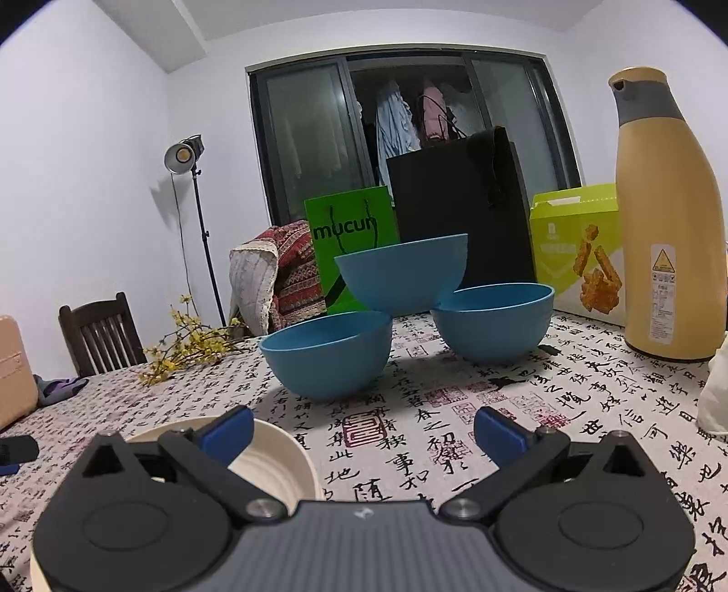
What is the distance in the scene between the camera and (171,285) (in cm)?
174.3

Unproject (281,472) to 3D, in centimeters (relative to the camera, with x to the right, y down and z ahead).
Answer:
(-5.3, 9.1, 19.7)

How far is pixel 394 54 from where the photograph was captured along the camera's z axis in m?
1.950

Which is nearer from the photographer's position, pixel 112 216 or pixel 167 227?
pixel 112 216

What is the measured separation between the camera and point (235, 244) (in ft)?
6.352

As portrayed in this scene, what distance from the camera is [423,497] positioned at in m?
0.190

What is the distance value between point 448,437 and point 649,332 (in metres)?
0.252

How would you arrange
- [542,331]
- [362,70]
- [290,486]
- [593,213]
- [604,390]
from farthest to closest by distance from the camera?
[362,70] > [593,213] > [542,331] > [604,390] > [290,486]

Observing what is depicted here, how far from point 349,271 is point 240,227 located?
6.042ft

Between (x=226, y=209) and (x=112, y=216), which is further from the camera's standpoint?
(x=226, y=209)

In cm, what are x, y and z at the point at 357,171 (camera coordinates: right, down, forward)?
(-5.4, -105.1, 209.6)

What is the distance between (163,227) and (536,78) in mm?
3052

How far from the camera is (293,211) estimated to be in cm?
212.3

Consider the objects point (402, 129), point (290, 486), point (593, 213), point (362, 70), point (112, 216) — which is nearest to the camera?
point (290, 486)

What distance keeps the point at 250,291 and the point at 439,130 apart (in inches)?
89.05

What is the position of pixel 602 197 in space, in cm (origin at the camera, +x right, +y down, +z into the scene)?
(32.9, -18.1, 35.8)

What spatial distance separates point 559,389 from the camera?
0.896 ft

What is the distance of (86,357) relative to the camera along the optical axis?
0.872 metres

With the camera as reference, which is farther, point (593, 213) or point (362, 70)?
point (362, 70)

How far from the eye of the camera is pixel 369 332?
12.67 inches

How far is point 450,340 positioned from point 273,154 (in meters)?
2.119

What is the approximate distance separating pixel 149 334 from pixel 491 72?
2983 mm

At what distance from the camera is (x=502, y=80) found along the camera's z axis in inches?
79.06
